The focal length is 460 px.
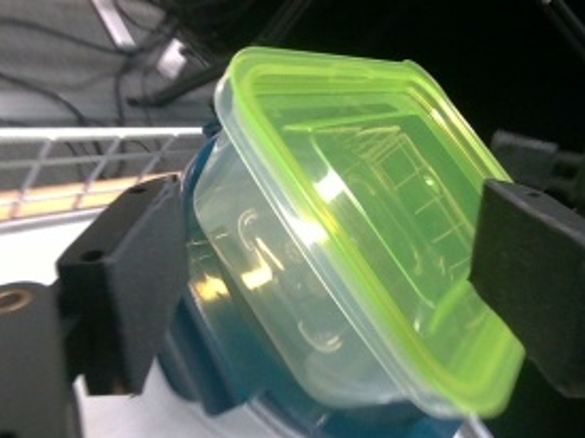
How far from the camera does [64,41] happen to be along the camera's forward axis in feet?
4.959

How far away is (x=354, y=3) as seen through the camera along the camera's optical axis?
138.2 centimetres

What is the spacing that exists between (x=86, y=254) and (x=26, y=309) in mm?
12

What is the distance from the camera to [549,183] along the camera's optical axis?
246mm

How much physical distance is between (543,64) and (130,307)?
1462 millimetres

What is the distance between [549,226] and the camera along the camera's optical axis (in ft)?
0.284

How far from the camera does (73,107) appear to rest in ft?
4.495

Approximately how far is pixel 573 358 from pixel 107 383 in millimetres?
83

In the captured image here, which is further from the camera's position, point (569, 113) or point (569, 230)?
point (569, 113)

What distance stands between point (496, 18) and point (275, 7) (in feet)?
2.144

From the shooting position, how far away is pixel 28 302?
72 mm

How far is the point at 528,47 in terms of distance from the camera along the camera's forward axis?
1266 mm

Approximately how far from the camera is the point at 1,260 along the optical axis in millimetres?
356

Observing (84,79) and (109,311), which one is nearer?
(109,311)

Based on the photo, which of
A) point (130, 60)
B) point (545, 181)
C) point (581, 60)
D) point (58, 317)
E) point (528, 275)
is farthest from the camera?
point (130, 60)

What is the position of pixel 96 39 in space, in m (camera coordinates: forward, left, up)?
(1.617, 0.682, 0.627)

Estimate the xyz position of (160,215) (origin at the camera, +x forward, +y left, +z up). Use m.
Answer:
(0.099, 0.028, 0.001)

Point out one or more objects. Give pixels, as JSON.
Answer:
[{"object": "lidded container", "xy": [349, 245]}]
